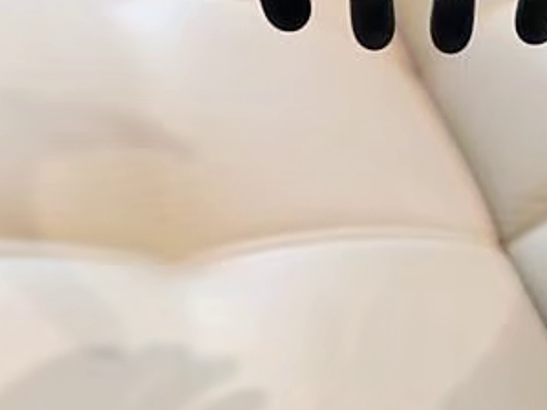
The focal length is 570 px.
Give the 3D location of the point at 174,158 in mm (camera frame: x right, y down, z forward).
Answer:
(-60, -31, 385)

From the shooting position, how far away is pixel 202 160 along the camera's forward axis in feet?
1.293

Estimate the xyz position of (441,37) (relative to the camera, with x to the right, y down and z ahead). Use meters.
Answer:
(0.053, -0.054, 0.173)

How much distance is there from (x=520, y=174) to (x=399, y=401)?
0.886 feet

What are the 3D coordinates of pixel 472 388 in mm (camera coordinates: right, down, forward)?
(129, 121, 366)

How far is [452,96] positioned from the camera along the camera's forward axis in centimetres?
57.3

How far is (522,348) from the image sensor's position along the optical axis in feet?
1.357

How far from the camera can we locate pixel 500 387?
1.241 ft

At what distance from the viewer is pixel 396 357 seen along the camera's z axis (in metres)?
0.356

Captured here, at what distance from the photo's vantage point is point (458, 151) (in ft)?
1.800

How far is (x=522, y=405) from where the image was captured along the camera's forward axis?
1.237 feet

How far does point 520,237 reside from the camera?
1.605 ft

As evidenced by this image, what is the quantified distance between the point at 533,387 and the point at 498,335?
0.137 ft

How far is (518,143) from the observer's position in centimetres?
51.2
